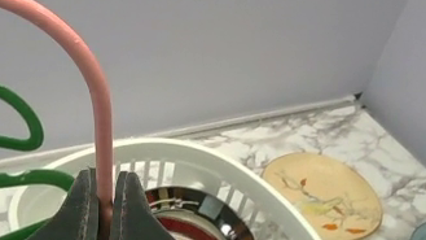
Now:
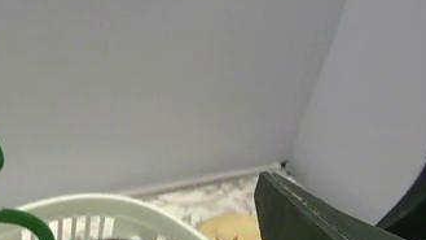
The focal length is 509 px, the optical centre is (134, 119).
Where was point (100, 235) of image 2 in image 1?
[160, 181]
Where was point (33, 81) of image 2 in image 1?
[85, 13]
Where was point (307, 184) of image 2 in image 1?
[384, 119]
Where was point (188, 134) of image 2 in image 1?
[254, 66]
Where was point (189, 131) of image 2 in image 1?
[256, 63]
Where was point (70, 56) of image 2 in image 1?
out of view
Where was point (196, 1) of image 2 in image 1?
out of view
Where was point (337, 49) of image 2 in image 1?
out of view
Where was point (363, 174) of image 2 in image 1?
out of view
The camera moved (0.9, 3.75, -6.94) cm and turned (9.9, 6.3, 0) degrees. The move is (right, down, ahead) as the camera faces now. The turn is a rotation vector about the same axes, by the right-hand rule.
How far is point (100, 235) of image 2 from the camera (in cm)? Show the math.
Same point in image 1: (160, 181)
Lens distortion: small
Corrected for the turn = (160, 181) rotated by (-9.9, -6.3, 0) degrees = (104, 273)
Disparity in y = 273 - 235 = 38 px
Pixels from centre = 273 - 119 = 154 px
Depth = (focal length · move down - pixels from centre · move ahead) / disparity = (509 · 3.75 - 154 · (-6.94)) / 38 = (1908.75 - (-1068.76)) / 38 = 2977.51 / 38 = 78.4 cm
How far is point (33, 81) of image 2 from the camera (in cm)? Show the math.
Same point in image 1: (85, 13)
Lens distortion: small
Corrected for the turn = (85, 13) rotated by (-9.9, -6.3, 0) degrees = (29, 102)
Disparity in y = 102 - 81 = 21 px
Pixels from centre = 102 - 119 = -17 px
Depth = (focal length · move down - pixels from centre · move ahead) / disparity = (509 · 3.75 - (-17) · (-6.94)) / 21 = (1908.75 - 117.98) / 21 = 1790.77 / 21 = 85.3 cm
